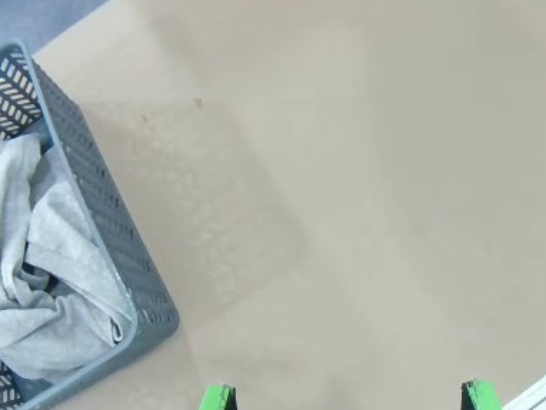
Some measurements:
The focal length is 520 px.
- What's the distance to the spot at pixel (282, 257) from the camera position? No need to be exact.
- 47 centimeters.
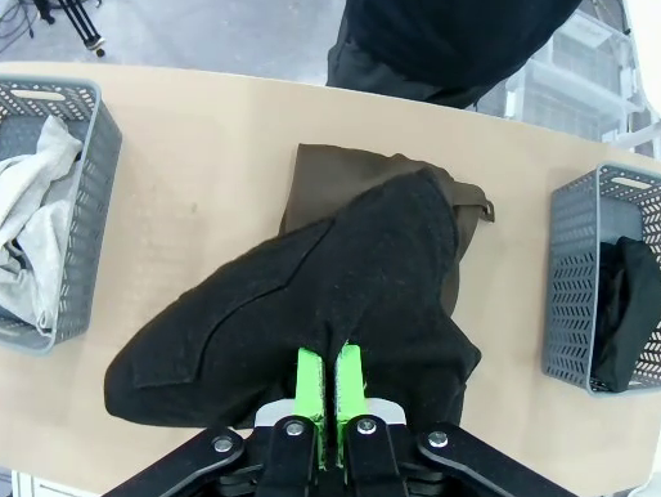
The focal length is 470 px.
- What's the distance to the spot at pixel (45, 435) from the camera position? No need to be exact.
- 52 centimeters.
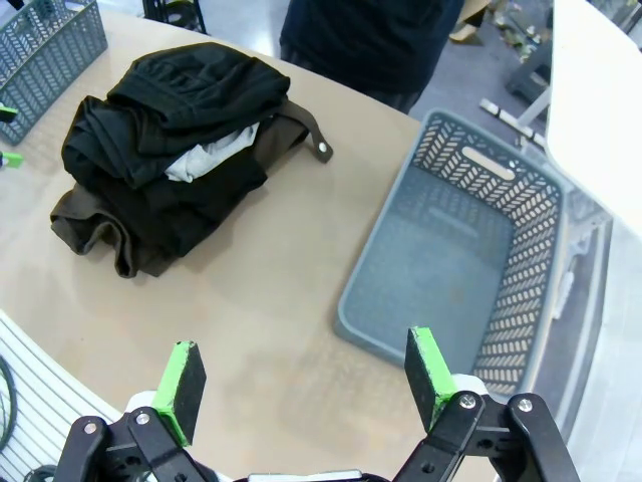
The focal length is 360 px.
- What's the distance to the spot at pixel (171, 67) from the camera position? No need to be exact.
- 36 centimeters.
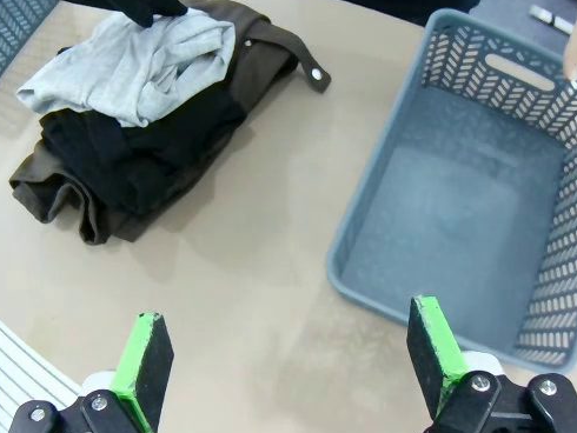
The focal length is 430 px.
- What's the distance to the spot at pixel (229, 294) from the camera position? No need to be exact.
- 44 centimeters.
